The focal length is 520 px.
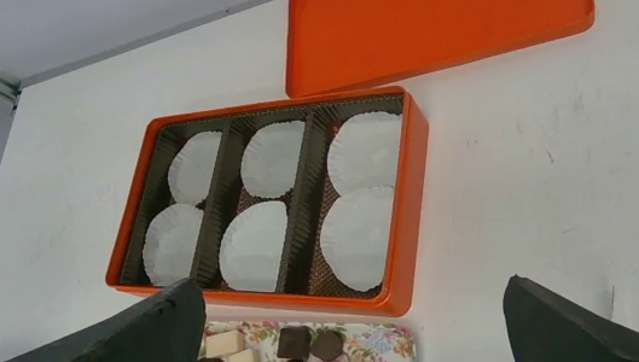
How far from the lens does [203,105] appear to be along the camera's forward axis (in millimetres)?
686

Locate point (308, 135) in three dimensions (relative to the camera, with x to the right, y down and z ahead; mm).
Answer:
(-9, -43, 517)

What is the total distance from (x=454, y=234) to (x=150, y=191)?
34.5 cm

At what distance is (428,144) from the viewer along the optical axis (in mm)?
502

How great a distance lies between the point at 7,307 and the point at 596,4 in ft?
2.584

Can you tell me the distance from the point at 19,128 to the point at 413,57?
67.4 centimetres

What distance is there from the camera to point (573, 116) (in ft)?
1.454

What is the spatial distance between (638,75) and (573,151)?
0.281 feet

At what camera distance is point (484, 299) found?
16.31 inches

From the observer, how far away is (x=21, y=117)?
35.32 inches

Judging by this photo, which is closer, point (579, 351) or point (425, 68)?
point (579, 351)

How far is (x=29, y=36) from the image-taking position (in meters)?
0.823

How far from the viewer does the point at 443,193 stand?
1.550 ft

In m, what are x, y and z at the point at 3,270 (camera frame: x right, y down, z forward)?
(-0.441, 0.127, 0.752)

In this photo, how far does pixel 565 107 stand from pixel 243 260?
34.0cm

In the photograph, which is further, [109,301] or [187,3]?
[187,3]

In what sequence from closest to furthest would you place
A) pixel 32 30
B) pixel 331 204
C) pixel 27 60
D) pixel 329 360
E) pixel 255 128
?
pixel 329 360, pixel 331 204, pixel 255 128, pixel 32 30, pixel 27 60

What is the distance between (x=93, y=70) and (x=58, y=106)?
3.14 inches

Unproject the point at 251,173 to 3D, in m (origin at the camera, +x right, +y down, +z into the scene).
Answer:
(-0.071, -0.007, 0.570)

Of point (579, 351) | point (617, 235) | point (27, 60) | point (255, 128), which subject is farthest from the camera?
point (27, 60)

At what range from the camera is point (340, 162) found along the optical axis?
52.1cm

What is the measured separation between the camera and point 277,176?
55.3 cm

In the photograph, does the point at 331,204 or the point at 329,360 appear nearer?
the point at 329,360
